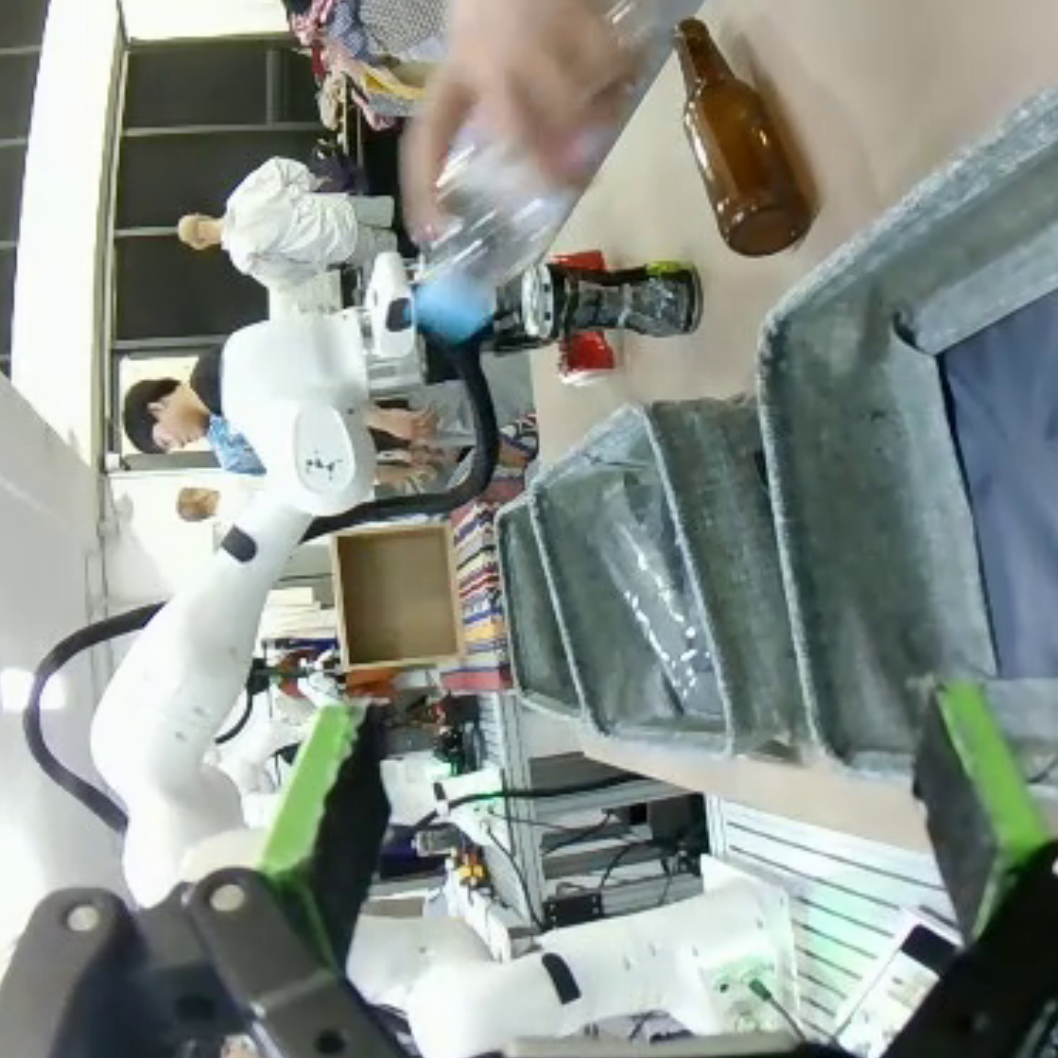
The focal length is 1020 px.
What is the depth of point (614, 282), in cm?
75.7
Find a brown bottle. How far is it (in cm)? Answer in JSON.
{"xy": [758, 202], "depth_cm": 59.2}
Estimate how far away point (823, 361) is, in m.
0.50
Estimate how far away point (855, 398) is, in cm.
50.9
